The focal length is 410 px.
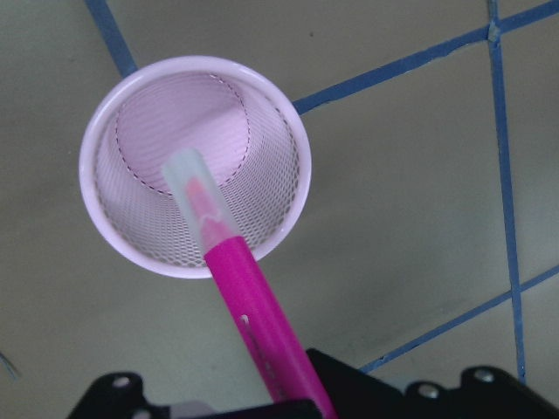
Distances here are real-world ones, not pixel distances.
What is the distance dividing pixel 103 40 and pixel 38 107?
5.1 centimetres

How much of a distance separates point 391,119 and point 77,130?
7.92 inches

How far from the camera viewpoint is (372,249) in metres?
0.321

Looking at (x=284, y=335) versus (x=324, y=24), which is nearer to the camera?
(x=284, y=335)

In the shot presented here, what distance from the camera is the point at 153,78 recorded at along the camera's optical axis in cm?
14.1

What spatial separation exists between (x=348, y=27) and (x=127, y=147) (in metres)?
0.153

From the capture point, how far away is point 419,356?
1.256 feet

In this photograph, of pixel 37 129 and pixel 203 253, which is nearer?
pixel 203 253

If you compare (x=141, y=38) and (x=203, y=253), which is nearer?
(x=203, y=253)

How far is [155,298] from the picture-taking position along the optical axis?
0.920 feet

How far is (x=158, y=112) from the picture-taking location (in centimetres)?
23.4

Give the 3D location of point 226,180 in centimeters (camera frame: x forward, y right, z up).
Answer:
(25.9, -3.5, 1.9)

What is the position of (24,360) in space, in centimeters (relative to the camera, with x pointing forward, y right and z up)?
(26.9, -17.1, -10.1)

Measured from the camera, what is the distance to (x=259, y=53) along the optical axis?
9.56 inches

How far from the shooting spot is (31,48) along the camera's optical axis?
0.208 m

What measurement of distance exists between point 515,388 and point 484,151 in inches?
9.98

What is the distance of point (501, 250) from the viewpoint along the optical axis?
1.193ft

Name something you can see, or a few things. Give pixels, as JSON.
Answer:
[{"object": "upright mesh cup", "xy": [299, 167]}]
